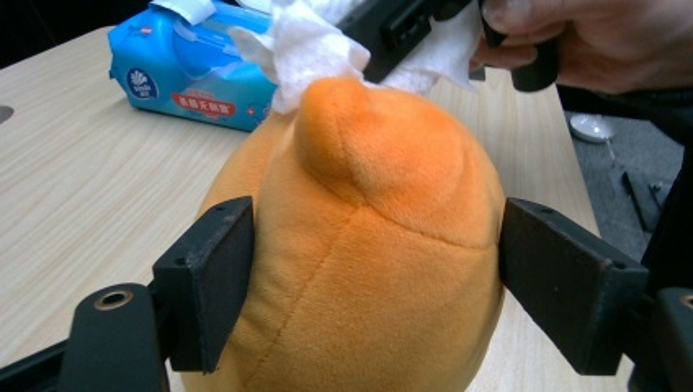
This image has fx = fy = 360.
Is the orange plush toy near [368, 245] located more distant from the camera compared to the point at [125, 198]? Return a boolean. -> False
Is the point at [77, 152] located more distant from the camera compared to the point at [308, 175]? Return a boolean. -> True
Is the point at [208, 229] located more distant from the camera compared to the point at [528, 365]? Return a boolean. -> False
distance from the orange plush toy near [368, 245] to the point at [308, 175]? (in centimeters) -> 2.0 cm
